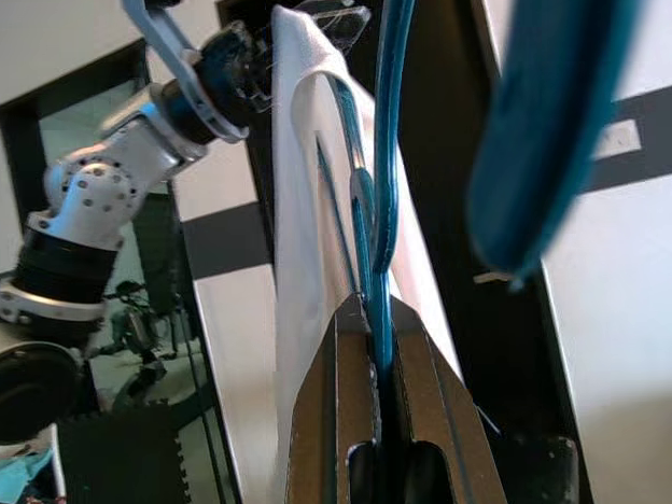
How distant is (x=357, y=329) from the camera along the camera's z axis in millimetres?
80

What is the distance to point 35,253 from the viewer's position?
0.963 feet

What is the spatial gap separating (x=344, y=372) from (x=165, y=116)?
0.295m

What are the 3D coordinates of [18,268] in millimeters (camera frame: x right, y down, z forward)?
(-220, 12, 295)

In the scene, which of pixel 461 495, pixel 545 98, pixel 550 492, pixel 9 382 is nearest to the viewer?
pixel 461 495

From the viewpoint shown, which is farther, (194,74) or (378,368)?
(194,74)

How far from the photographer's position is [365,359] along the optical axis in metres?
0.075

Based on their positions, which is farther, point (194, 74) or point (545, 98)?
point (194, 74)

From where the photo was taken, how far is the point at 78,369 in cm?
32.5

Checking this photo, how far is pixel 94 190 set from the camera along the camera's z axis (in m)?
0.297

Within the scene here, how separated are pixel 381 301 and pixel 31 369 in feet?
1.039

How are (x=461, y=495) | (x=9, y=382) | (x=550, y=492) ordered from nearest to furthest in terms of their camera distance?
(x=461, y=495) < (x=9, y=382) < (x=550, y=492)

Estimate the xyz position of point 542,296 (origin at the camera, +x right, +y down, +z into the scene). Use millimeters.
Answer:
(524, 113, 1079)

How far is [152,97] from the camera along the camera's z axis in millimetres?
306

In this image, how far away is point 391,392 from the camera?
7.1 centimetres

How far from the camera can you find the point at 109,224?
312mm

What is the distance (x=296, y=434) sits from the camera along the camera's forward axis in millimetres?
65

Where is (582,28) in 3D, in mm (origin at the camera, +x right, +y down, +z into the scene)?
(59, -54, 101)

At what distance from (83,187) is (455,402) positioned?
30.7cm

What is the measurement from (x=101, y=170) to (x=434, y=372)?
11.87 inches

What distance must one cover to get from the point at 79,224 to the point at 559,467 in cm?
108.6

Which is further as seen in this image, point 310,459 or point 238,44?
point 238,44
